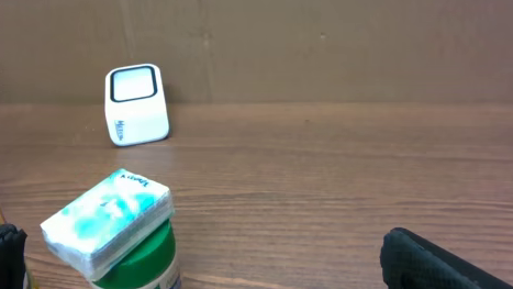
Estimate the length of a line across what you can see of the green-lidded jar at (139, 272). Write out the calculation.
Actual span ≈ 5.7 cm
Opposite edges: (98, 279), (178, 266)
Apparent span = sqrt((178 - 98)^2 + (279 - 266)^2) = 81 px
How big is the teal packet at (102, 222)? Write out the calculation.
Actual span ≈ 7.4 cm
Opposite edges: (62, 258), (151, 180)
Apparent span = sqrt((151 - 62)^2 + (258 - 180)^2) = 118 px
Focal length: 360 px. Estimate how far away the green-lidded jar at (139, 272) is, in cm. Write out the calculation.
Depth = focal length * actual span / apparent span = 360 * 5.7 / 81 = 25.3 cm
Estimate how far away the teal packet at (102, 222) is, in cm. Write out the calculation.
Depth = focal length * actual span / apparent span = 360 * 7.4 / 118 = 22.6 cm
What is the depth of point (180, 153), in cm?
50.6
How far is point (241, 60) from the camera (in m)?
0.614
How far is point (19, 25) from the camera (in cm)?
69.5
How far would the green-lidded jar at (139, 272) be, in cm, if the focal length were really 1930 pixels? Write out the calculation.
Depth = focal length * actual span / apparent span = 1930 * 5.7 / 81 = 135.8 cm
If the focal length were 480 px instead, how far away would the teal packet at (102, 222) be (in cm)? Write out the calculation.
Depth = focal length * actual span / apparent span = 480 * 7.4 / 118 = 30.1 cm
